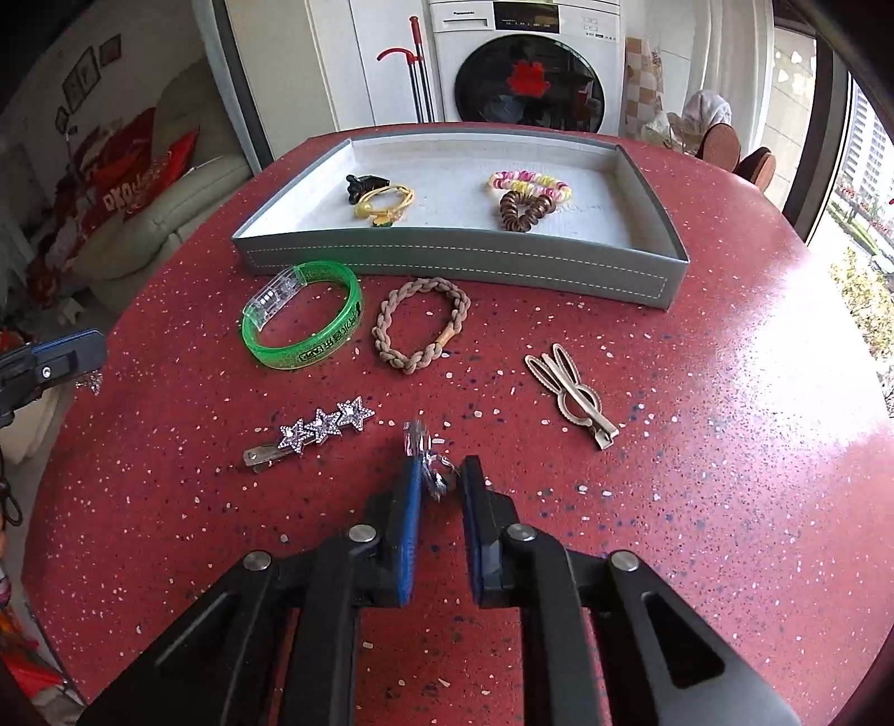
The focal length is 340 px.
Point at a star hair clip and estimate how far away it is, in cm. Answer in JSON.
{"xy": [324, 424], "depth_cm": 14.0}
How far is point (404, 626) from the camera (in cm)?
9.9
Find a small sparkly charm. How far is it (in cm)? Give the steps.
Position in the image: (352, 412)
Edge pixels: (340, 413), (374, 414)
Size in pixels = √((374 − 340)² + (414 − 413)²) = 34 px
True size ≈ 1.5 cm
Distance from the camera = focal length × true size / size in pixels = 340 × 1.5 / 34 = 15.0 cm
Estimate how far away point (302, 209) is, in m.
0.26
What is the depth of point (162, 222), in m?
0.65
